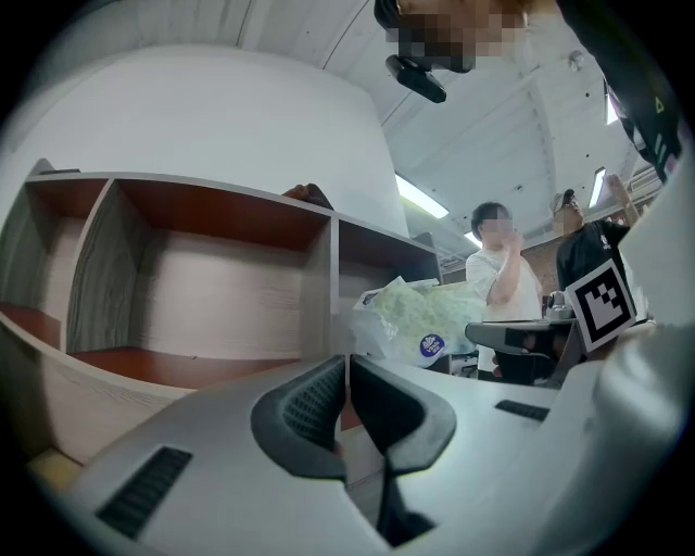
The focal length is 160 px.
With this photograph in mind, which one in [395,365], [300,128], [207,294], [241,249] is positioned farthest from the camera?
[300,128]

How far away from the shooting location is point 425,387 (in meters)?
0.061

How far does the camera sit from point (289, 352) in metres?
0.265

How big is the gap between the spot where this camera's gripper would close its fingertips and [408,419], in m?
0.058

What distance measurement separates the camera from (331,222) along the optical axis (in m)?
0.216

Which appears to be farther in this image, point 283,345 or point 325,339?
point 283,345

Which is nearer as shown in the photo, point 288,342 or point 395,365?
point 395,365

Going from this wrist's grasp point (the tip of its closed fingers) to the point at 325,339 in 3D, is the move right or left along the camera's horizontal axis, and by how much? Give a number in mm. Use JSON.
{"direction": "left", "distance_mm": 36}

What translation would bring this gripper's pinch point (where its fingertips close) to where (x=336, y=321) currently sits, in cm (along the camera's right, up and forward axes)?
(-2.2, 0.1, 7.4)

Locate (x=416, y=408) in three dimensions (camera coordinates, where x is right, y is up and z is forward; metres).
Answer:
(0.027, -0.053, 0.053)

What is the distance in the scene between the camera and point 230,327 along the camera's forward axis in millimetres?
227

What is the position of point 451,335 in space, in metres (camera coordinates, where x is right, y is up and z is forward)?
(0.129, -0.074, 0.181)

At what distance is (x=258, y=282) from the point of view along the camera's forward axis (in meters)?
0.269

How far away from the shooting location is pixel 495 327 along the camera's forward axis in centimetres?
14.2

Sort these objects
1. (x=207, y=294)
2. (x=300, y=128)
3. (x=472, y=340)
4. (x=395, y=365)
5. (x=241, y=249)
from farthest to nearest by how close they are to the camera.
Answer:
(x=300, y=128)
(x=241, y=249)
(x=207, y=294)
(x=472, y=340)
(x=395, y=365)

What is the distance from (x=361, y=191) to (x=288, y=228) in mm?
338

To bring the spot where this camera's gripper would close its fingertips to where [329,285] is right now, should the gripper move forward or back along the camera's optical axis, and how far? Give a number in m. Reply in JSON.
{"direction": "forward", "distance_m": 0.085}

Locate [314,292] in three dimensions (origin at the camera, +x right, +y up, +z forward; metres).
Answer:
(-0.050, -0.024, 0.237)

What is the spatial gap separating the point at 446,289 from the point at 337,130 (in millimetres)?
708

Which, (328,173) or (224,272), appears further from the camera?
(328,173)

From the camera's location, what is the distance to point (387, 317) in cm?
15.3

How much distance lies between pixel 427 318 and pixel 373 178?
555 mm

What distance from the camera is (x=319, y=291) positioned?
0.219 m

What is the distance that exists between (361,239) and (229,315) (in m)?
0.256

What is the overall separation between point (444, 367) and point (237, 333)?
0.390 m

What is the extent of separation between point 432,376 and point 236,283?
296 mm

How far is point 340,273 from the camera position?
362mm
